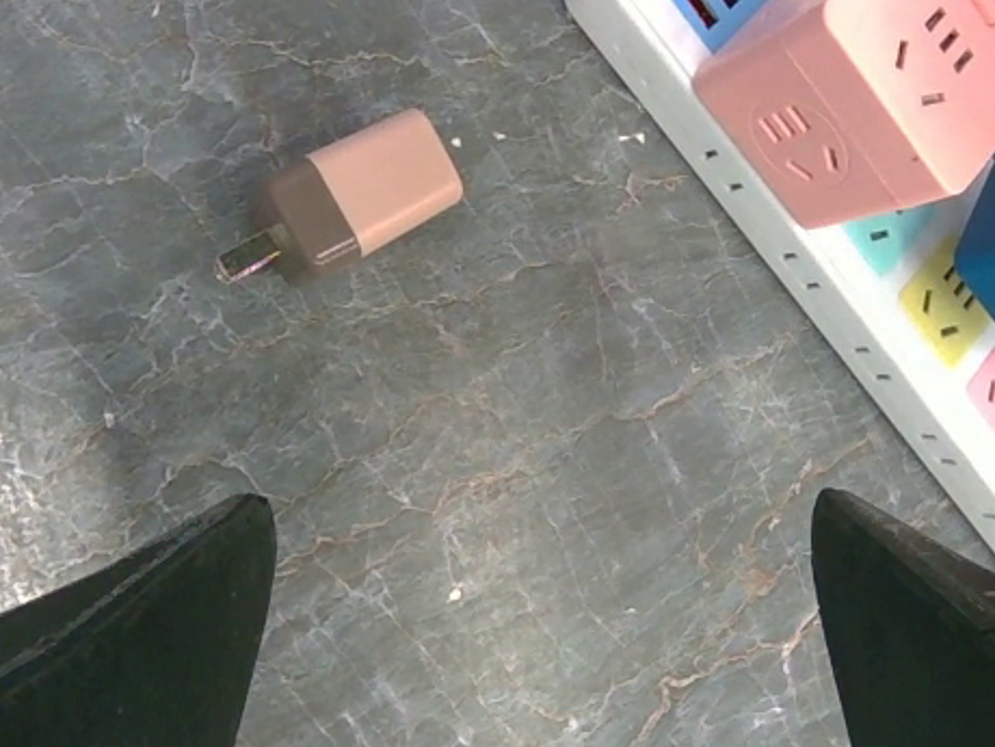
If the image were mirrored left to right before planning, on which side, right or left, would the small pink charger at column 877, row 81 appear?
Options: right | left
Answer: left
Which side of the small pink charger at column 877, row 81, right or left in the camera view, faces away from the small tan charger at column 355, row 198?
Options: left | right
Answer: right
